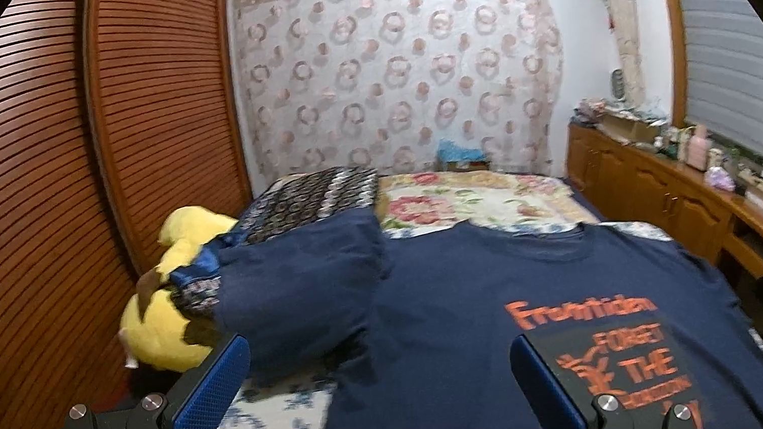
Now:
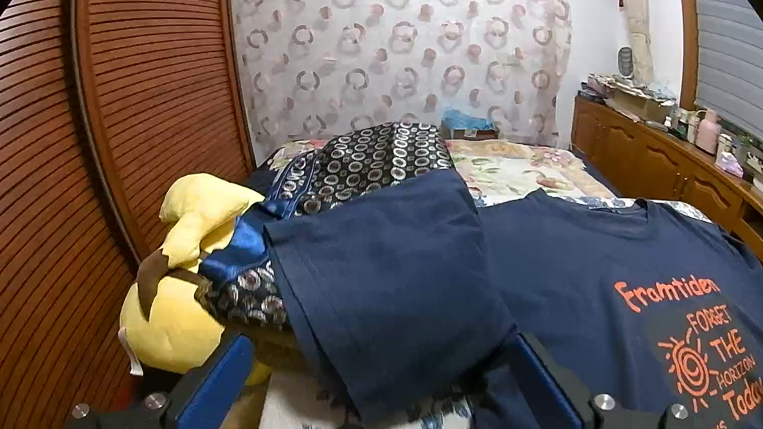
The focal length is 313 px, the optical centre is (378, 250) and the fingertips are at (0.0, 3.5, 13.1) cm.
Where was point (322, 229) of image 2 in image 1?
[256, 255]
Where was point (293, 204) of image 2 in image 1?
[243, 237]
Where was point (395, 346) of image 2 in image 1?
[271, 333]
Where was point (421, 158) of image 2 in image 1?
[346, 199]
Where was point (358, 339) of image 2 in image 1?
[250, 326]
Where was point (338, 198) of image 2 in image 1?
[275, 232]
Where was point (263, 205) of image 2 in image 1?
[223, 236]
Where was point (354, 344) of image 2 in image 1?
[247, 329]
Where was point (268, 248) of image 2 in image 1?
[220, 267]
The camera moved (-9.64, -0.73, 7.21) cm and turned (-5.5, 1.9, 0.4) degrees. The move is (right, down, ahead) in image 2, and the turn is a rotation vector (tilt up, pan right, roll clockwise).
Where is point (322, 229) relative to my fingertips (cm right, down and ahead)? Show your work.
Same point in image 1: (256, 255)
Lens distortion: too large to triangulate
Estimated depth ≈ 23.2 cm
Right of the camera = (x - centre x) · depth / focal length = (322 - 378) · 23.2 / 313 = -4.2 cm
Down from the camera = (y - centre y) · depth / focal length = (229 - 250) · 23.2 / 313 = -1.6 cm
From the fingertips = (right, down, depth) - fingertips = (-4.2, -1.6, 23.2) - (0.0, 3.5, 13.1) = (-4.2, -5.1, 10.1) cm
Between the fingers? no
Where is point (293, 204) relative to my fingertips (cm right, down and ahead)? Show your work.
Same point in image 1: (243, 237)
Lens distortion: too large to triangulate
Estimated depth ≈ 26.2 cm
Right of the camera ≈ -7.4 cm
Down from the camera ≈ -3.9 cm
From the fingertips = (right, down, depth) - fingertips = (-7.4, -3.9, 26.2) - (0.0, 3.5, 13.1) = (-7.4, -7.4, 13.1) cm
Between the fingers? no
